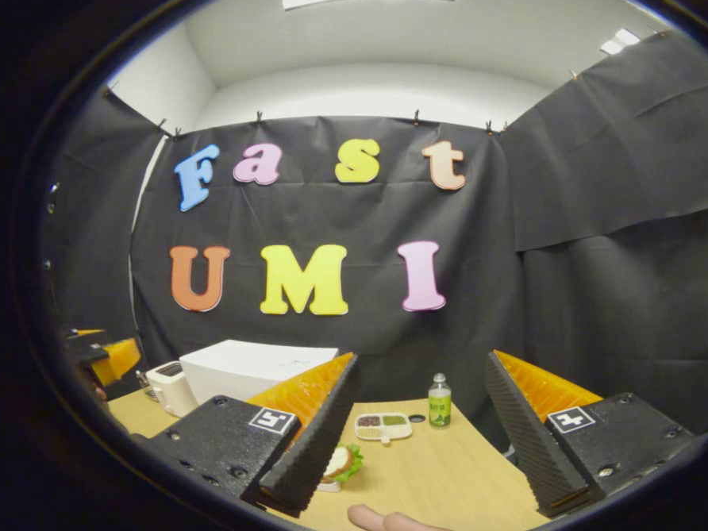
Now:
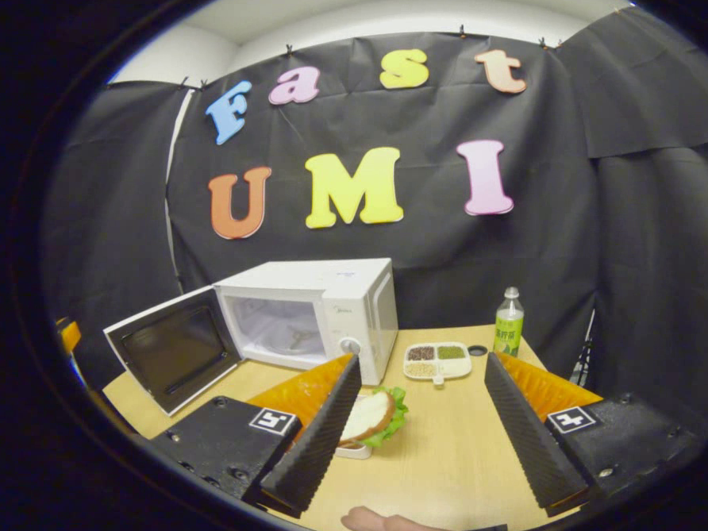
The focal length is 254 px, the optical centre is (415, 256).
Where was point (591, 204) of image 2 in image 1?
[517, 292]
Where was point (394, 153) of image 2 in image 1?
[342, 251]
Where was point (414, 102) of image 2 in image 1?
[364, 199]
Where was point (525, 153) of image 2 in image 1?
[458, 251]
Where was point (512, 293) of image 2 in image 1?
[439, 378]
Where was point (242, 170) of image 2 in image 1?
[202, 245]
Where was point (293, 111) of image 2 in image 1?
[253, 193]
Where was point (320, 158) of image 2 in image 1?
[274, 248]
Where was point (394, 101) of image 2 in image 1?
[346, 196]
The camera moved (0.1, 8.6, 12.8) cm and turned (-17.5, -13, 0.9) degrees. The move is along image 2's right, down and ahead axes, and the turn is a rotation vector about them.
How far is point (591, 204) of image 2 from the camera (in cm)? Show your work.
Match in image 1: (517, 292)
Lens distortion: too large to triangulate
Depth ≈ 72.5 cm
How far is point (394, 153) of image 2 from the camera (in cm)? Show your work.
Match in image 1: (342, 251)
Lens distortion: too large to triangulate
Depth ≈ 79.2 cm
